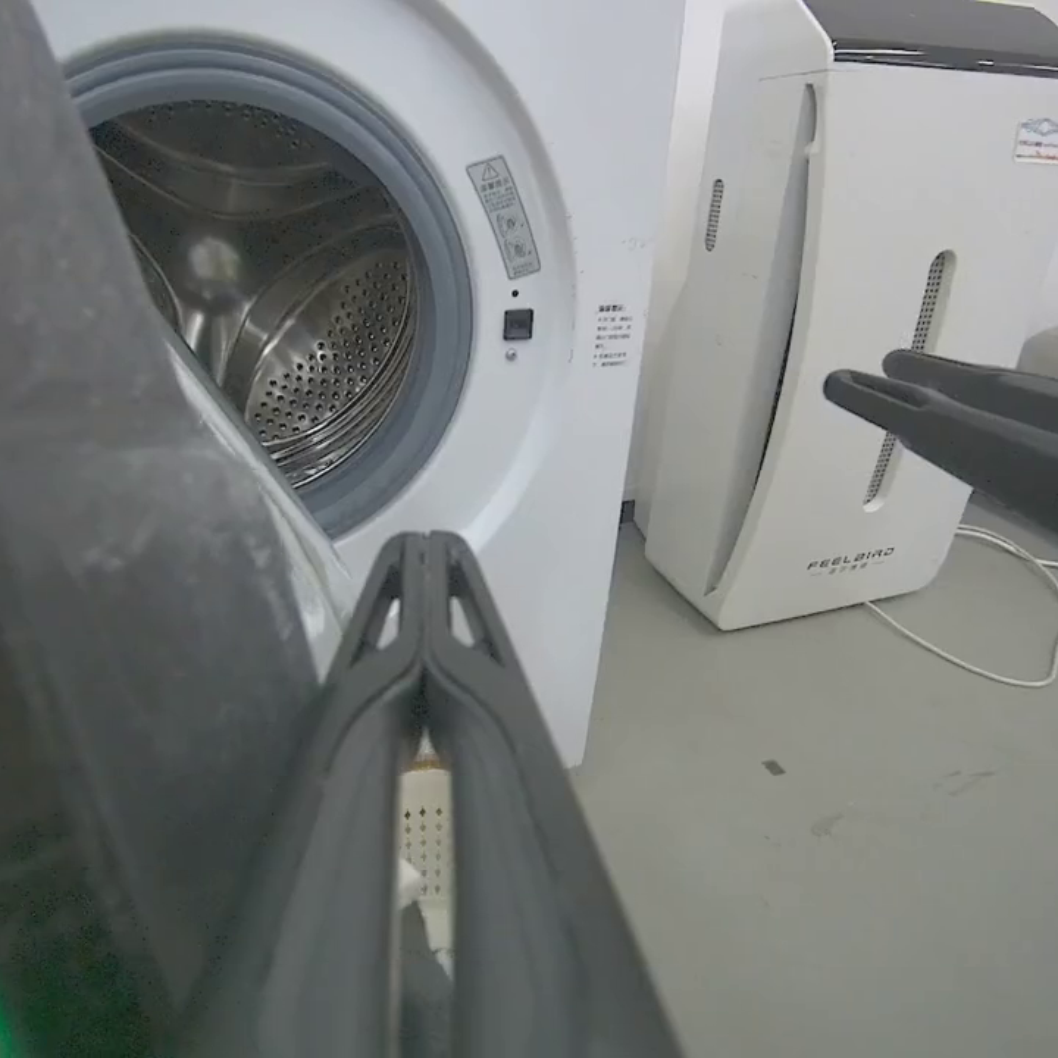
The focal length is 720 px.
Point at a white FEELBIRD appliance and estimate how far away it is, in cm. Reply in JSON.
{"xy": [858, 293], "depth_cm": 75.9}
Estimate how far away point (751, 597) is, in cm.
95.8
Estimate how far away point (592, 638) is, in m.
0.66
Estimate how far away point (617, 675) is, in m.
0.92
